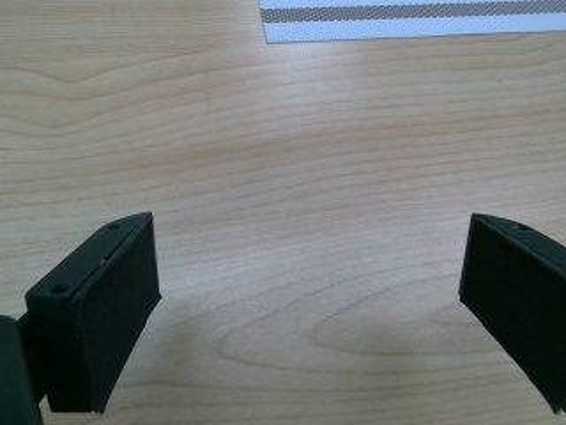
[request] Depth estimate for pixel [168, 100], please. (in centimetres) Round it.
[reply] Its depth is about 16 cm.
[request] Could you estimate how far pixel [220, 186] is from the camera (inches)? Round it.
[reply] Depth: 6 in.
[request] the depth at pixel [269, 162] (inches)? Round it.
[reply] Pixel [269, 162] sits about 6 in away.
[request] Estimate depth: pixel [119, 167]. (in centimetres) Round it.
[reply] That's 14 cm.
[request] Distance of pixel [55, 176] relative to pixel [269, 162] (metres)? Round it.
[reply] About 0.08 m apart.
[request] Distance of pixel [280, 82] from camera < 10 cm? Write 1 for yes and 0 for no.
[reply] 0
